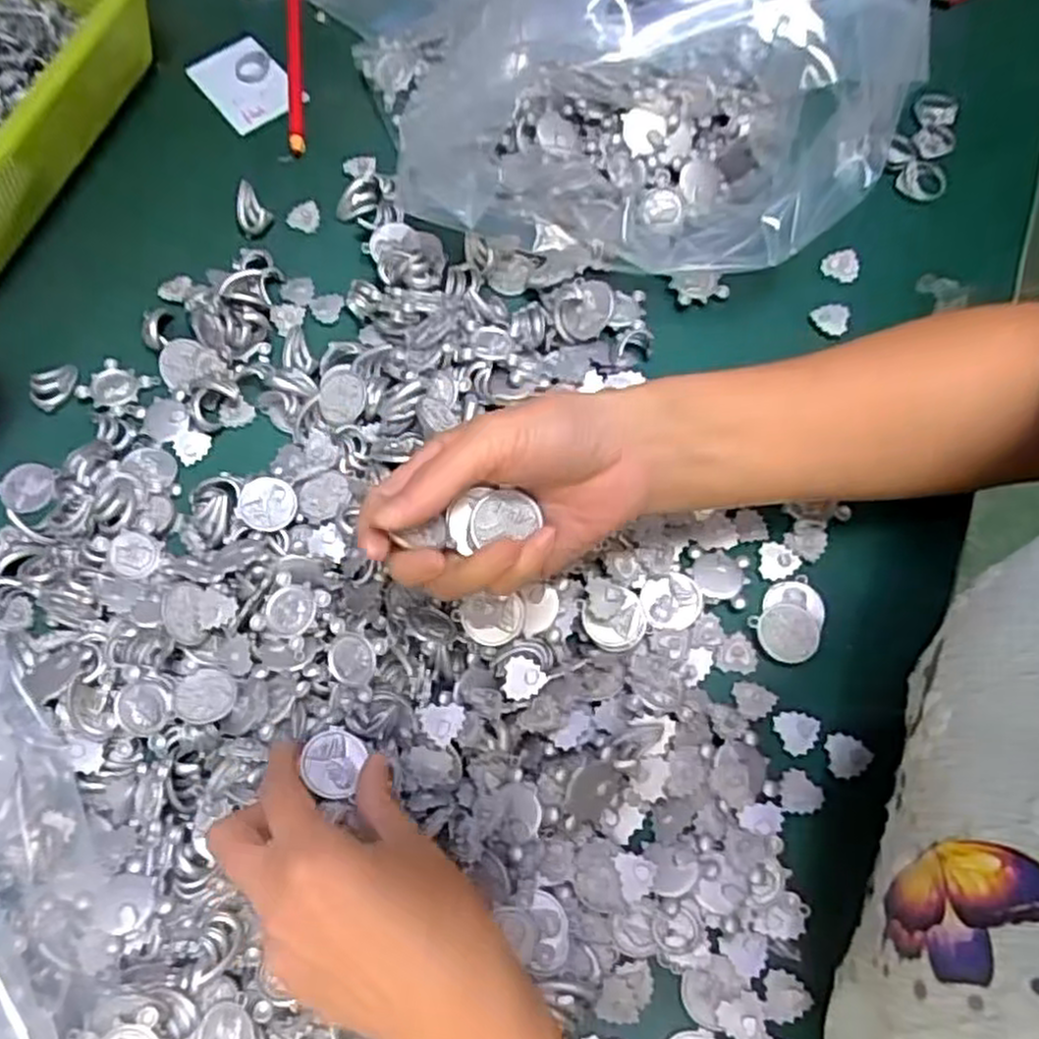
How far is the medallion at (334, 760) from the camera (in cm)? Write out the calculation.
Endpoints: (336, 726), (336, 804)
True size ≈ 3.4 cm
Apparent size = 804 - 726 = 78 px
Focal length ≈ 780 px
Distance from the camera = focal length * true size / apparent size = 780 * 3.4 / 78 = 34.0 cm
